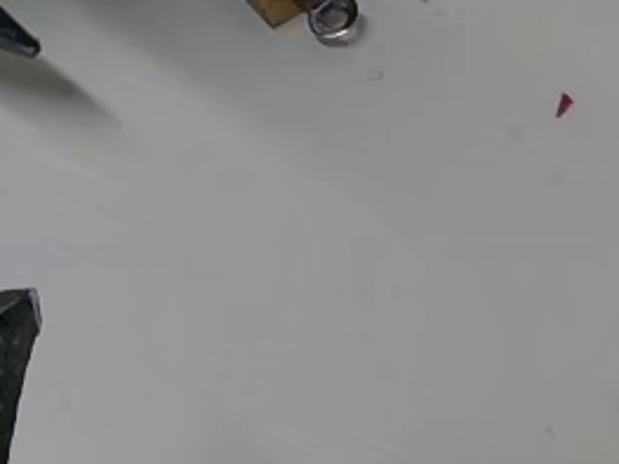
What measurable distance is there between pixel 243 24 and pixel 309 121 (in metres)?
0.036

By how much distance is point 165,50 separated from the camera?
232 mm

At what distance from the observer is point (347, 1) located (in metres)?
0.230

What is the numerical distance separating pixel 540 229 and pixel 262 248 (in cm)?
5.8

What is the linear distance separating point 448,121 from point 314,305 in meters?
0.053

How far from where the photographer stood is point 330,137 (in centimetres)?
21.2

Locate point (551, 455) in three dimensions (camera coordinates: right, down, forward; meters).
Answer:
(0.042, 0.039, 0.163)

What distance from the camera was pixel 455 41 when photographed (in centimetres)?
22.1

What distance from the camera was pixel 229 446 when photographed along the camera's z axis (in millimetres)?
175

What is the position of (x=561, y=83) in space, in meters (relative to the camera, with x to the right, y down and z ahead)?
(0.056, -0.033, 0.210)

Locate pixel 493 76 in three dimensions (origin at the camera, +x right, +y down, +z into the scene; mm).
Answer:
(42, -35, 214)

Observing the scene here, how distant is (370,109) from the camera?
0.214m

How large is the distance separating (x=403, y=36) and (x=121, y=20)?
74 millimetres

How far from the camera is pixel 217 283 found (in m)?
0.195

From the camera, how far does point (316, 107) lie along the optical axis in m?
0.217

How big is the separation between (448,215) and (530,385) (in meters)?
0.042

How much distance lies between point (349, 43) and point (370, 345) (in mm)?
80

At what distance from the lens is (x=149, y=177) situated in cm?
21.3
